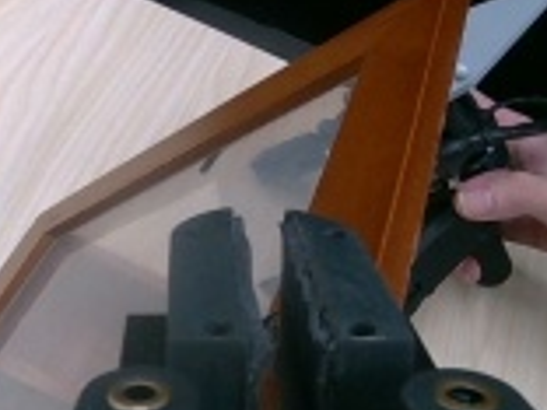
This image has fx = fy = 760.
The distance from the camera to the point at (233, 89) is 51.0 cm.
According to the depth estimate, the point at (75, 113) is 44.4 cm from the camera.
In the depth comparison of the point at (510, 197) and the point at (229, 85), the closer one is the point at (510, 197).
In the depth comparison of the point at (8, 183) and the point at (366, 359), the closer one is the point at (366, 359).
